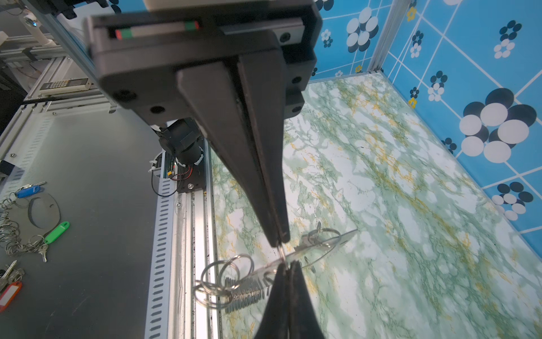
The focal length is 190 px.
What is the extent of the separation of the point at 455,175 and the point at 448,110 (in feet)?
0.659

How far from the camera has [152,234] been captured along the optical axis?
435mm

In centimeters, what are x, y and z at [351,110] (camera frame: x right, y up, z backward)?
(22.8, 17.6, -67.0)

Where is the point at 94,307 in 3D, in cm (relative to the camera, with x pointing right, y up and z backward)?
(-36.9, -25.7, -36.4)

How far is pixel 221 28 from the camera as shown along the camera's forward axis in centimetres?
9.0

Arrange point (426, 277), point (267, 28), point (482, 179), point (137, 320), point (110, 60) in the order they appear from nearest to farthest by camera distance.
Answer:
point (110, 60)
point (267, 28)
point (137, 320)
point (426, 277)
point (482, 179)

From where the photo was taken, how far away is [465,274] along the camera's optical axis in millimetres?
414

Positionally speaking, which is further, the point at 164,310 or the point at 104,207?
the point at 104,207

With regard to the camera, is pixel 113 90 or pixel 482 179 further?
pixel 482 179

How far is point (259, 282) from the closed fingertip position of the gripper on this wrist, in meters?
0.256

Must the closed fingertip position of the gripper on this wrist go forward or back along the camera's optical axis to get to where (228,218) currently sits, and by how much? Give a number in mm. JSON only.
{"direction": "forward", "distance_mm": 366}

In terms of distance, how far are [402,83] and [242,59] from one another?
0.851m

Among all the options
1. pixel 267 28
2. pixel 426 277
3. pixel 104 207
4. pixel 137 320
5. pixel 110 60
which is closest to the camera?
pixel 110 60

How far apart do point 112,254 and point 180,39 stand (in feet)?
1.720

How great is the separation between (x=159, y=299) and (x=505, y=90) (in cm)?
90.4

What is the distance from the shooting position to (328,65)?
0.802 metres

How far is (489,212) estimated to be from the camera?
490mm

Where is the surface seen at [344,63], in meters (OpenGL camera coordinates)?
(0.248, 0.404, -0.810)

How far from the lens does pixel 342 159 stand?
0.562m

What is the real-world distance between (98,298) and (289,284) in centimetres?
51.5

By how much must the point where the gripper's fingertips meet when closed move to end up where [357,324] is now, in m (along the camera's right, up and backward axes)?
(0.136, -0.238, -0.269)

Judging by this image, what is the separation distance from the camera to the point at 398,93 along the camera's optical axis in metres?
0.728

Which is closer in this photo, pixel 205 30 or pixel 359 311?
pixel 205 30

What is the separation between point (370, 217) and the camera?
473 mm

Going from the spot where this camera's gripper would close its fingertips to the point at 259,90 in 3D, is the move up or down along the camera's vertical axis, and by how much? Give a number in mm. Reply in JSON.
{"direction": "up", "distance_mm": 82}

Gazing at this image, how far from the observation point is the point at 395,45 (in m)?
0.750

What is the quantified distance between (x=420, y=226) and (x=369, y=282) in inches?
7.45
